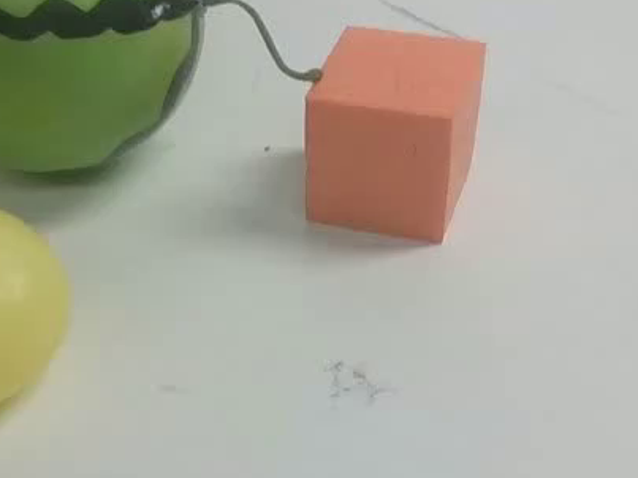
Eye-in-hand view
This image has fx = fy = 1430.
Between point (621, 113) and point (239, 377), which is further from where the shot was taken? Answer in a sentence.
Between point (239, 377) and point (621, 113), the greater distance from the camera belongs to point (621, 113).
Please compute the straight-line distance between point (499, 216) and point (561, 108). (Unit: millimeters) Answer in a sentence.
The distance from point (499, 216) to point (561, 108) is 49 millimeters.
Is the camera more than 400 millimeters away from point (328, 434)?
no
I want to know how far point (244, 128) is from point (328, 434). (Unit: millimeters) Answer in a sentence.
The direct distance between point (244, 128) and point (328, 434) works out to 115 millimeters.
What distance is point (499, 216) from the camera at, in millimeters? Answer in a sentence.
The camera depth at point (499, 216) is 366 millimeters.
